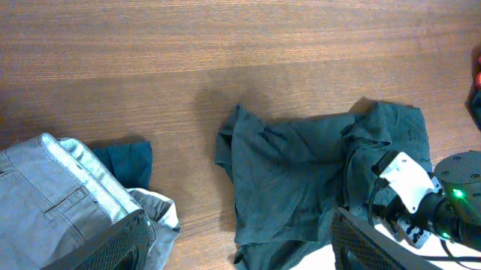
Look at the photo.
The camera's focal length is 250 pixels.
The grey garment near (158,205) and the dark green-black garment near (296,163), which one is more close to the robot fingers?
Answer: The grey garment.
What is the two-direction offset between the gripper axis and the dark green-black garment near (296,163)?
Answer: 9.8 cm right, 16.5 cm down.
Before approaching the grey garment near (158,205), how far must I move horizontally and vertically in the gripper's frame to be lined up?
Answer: 12.3 cm left, 18.2 cm down.
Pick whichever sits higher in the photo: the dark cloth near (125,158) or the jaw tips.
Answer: The dark cloth near (125,158).
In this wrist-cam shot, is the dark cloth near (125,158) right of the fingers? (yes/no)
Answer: No.
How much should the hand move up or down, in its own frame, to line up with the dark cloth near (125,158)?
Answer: 11.8 cm down.
